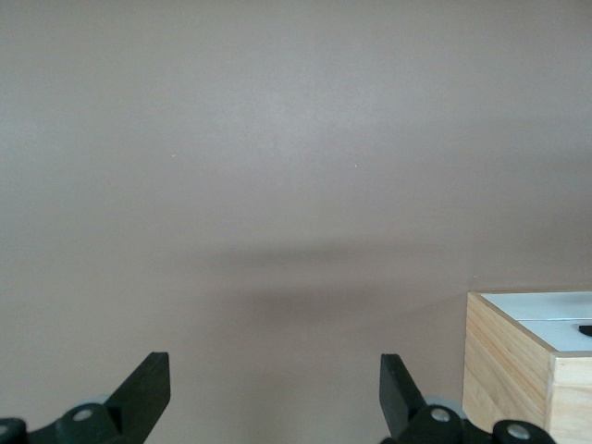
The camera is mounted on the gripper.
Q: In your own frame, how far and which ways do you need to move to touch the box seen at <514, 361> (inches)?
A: right: 10.7 in; down: 4.9 in; forward: 10.1 in
